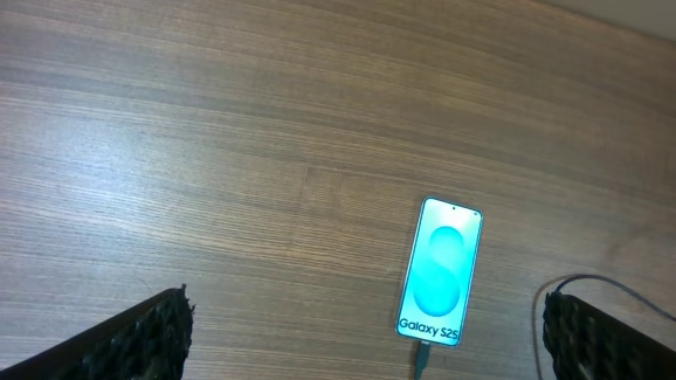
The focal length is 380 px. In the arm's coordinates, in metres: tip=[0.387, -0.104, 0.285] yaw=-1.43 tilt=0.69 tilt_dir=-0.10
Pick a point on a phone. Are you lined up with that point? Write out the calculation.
Phone: at (448, 229)
Spot straight below the gripper: (314, 271)
Gap right in the image ≈ 0.142 m
Gap up in the image ≈ 0.046 m
Image right, in the arm's axes = (cos(yaw), sin(yaw)) = (cos(-1.43), sin(-1.43)) = (0.140, -0.990)
Image up, in the arm's axes = (-sin(yaw), cos(yaw)) = (0.990, 0.140)
Move = gap right × image right + gap up × image up = 0.142 × (0.140, -0.990) + 0.046 × (0.990, 0.140) = (0.065, -0.134) m
Target = tip + move = (0.387, -0.104) + (0.065, -0.134) = (0.452, -0.238) m
Length of the move = √(0.065² + (-0.134)²) = 0.149 m
Lined up (within 0.02 m)? 0.149 ≥ 0.02, so no
